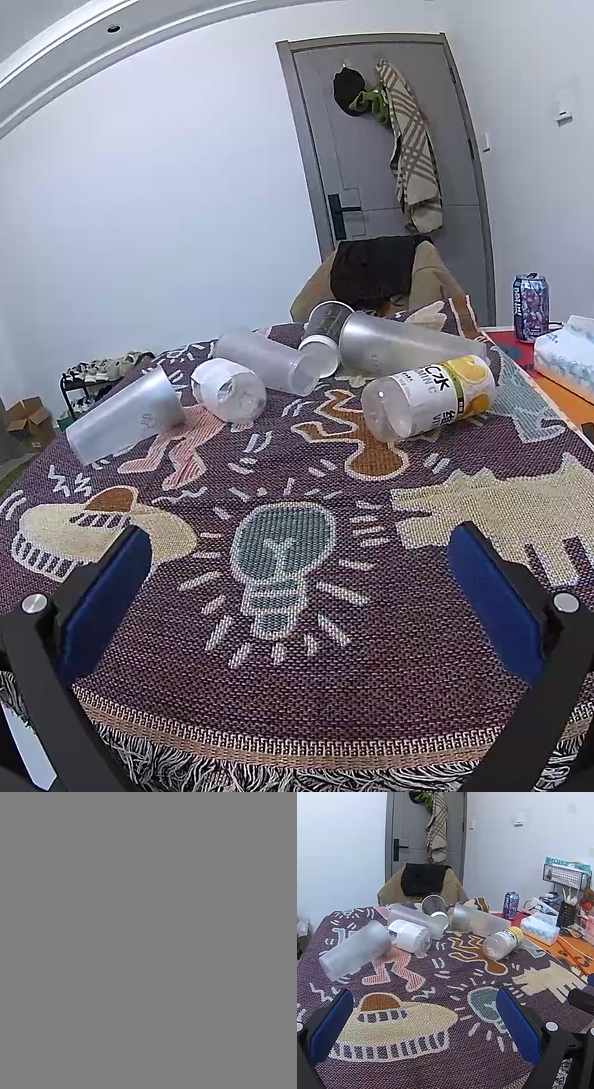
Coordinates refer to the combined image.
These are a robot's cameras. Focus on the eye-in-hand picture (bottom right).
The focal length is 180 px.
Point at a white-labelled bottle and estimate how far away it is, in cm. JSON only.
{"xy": [411, 934], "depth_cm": 42.0}
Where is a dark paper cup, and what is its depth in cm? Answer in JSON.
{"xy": [436, 907], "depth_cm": 58.9}
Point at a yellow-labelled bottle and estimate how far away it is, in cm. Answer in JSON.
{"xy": [503, 942], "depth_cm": 40.6}
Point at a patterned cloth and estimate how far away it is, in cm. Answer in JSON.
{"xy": [424, 974], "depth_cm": 37.2}
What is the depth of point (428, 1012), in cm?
28.1
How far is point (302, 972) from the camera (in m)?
0.310
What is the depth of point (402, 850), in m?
1.713
